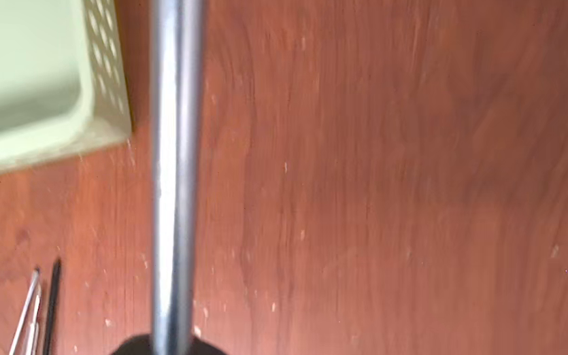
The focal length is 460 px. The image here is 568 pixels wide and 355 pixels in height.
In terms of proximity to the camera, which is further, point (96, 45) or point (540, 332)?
point (540, 332)

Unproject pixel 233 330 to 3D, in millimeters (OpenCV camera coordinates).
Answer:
(-30, 82, 256)

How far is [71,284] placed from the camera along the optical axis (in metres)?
0.256

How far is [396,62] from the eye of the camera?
270 millimetres

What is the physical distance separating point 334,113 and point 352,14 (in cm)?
4.8

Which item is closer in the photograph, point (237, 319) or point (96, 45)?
point (96, 45)

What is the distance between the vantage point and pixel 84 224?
0.847 feet

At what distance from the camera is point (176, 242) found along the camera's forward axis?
2.46 inches

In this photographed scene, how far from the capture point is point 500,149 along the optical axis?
10.50 inches

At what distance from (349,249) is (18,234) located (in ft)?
0.654

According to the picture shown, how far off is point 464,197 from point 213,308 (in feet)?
0.464

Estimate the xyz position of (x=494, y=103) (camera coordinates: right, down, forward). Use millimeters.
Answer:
(98, -31, 269)

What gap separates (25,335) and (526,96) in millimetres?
302

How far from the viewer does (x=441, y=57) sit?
0.887ft

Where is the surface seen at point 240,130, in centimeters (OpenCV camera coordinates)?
(-2.7, -2.4, 26.5)

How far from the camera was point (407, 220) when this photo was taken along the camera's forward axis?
26.3 cm

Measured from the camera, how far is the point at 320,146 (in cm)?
26.5

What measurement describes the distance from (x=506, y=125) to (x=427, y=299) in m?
0.089

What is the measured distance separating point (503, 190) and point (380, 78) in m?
0.080

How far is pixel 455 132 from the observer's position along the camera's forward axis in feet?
0.877
